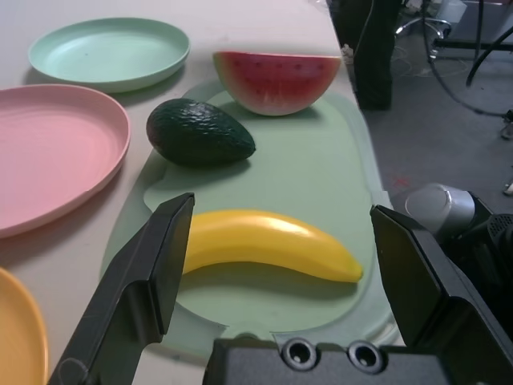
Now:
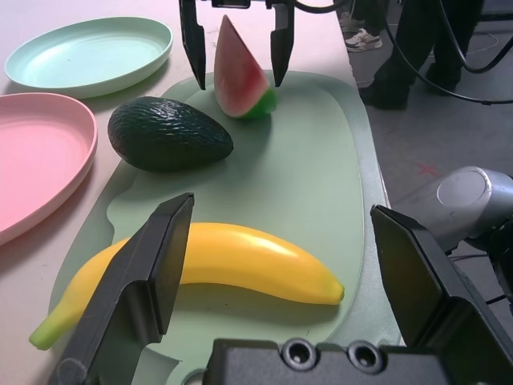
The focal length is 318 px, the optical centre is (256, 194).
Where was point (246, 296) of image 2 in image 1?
[276, 274]
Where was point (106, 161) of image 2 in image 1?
[136, 154]
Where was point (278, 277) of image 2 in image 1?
[309, 256]
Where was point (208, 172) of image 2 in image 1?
[232, 168]
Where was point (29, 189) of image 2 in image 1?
[65, 175]
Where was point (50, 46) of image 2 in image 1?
[68, 40]
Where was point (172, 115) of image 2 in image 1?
[208, 116]
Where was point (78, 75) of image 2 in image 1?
[98, 70]
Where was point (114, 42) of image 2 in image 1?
[130, 41]
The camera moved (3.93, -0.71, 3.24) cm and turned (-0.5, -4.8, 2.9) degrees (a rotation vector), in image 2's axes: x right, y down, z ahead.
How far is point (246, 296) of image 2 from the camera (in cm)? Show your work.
Same point in image 1: (276, 274)
Lens distortion: small
Without the rotation = (276, 274) rotated by (0.5, 4.8, -2.9) degrees = (307, 270)
Shift in x = 307 - 246 = 61 px
Pixels from centre = 307 - 256 = 51 px
Depth = (focal length × move right - pixels from centre × move ahead) / shift = (318 × 3.93 - 51 × 3.24) / 61 = (1249.74 - 165.24) / 61 = 1084.5 / 61 = 17.8 cm
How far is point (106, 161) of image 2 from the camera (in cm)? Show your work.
Same point in image 1: (136, 154)
Lens distortion: small
Without the rotation = (136, 154) rotated by (0.5, 4.8, -2.9) degrees = (164, 158)
Shift in x = 164 - 106 = 58 px
Pixels from centre = 164 - 256 = -92 px
Depth = (focal length × move right - pixels from centre × move ahead) / shift = (318 × 3.93 - (-92) × 3.24) / 58 = (1249.74 - (-298.08)) / 58 = 1547.82 / 58 = 26.7 cm
